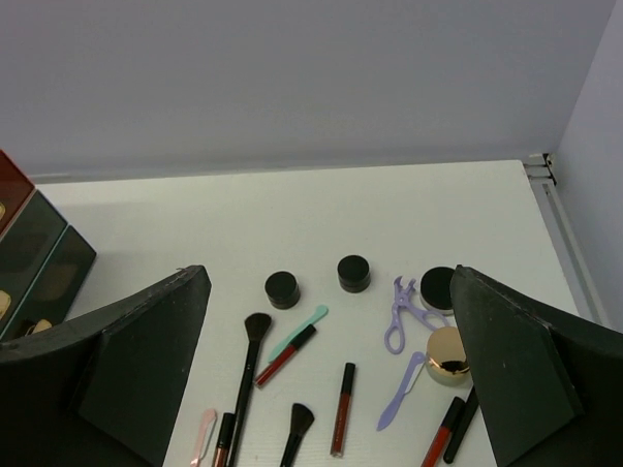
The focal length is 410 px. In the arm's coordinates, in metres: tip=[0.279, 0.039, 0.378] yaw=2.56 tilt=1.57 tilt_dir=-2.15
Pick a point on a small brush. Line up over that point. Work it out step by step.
Small brush: at (302, 415)
Going straight down, the gripper lands: below the picture
Error right in the picture ≈ -0.076 m
Error up in the picture ≈ 0.053 m
Picture right, in the arm's axes = (cos(yaw), sin(yaw)) = (cos(2.56), sin(2.56)) = (-0.836, 0.549)
Picture up, in the arm's axes = (-sin(yaw), cos(yaw)) = (-0.549, -0.836)
Move = error right * picture right + error up * picture up = -0.076 * (-0.836, 0.549) + 0.053 * (-0.549, -0.836) = (0.034, -0.086) m
New position = tip + move = (0.279, 0.039) + (0.034, -0.086) = (0.313, -0.047) m
Distance to move = sqrt(0.034^2 + (-0.086)^2) = 0.092 m
Already lined up (within 0.02 m)? 0.092 >= 0.02, so no
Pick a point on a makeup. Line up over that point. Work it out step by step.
Makeup: at (302, 338)
Going straight down, the gripper lands: below the picture
Error right in the picture ≈ -0.080 m
Error up in the picture ≈ 0.149 m
Picture right, in the arm's axes = (cos(yaw), sin(yaw)) = (cos(2.56), sin(2.56)) = (-0.836, 0.549)
Picture up, in the arm's axes = (-sin(yaw), cos(yaw)) = (-0.549, -0.836)
Move = error right * picture right + error up * picture up = -0.080 * (-0.836, 0.549) + 0.149 * (-0.549, -0.836) = (-0.015, -0.168) m
New position = tip + move = (0.279, 0.039) + (-0.015, -0.168) = (0.264, -0.129) m
Distance to move = sqrt((-0.015)^2 + (-0.168)^2) = 0.169 m
Already lined up (within 0.02 m)? 0.169 >= 0.02, so no
